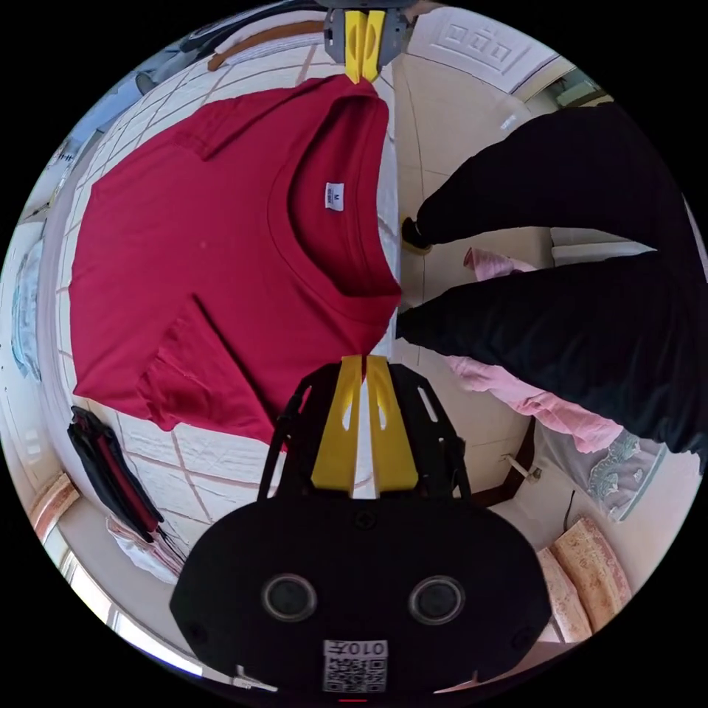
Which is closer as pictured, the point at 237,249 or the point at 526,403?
the point at 237,249

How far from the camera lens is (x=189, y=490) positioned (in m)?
0.270

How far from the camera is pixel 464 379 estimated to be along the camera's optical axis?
56.5 centimetres

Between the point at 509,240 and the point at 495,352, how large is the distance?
0.848m

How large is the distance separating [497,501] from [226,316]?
1796 mm

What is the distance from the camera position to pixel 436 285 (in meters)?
0.733

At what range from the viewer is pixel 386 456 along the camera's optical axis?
2.76 inches

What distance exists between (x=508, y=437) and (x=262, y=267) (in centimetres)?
141.3

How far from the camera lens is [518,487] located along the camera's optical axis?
3.293ft

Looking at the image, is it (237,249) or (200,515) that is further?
(200,515)

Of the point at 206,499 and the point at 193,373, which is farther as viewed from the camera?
the point at 206,499

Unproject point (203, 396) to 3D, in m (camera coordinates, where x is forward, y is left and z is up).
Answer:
(0.203, 0.181, -0.041)

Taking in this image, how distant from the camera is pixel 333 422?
84mm

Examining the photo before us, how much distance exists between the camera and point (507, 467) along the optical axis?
1.086 meters

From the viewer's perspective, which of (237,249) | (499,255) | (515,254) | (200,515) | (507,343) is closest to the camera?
(237,249)

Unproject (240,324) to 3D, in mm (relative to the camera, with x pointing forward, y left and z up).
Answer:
(185, 115, 37)

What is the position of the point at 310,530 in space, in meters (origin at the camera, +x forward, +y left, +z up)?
(0.043, 0.012, -0.045)

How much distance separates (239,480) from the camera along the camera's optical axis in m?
0.258

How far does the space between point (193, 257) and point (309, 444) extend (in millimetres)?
235

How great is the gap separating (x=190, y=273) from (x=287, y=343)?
0.139 meters

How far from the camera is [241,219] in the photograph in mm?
162

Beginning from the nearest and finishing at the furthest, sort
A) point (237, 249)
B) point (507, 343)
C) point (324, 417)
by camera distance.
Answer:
1. point (324, 417)
2. point (237, 249)
3. point (507, 343)

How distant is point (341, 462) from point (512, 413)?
1272 millimetres
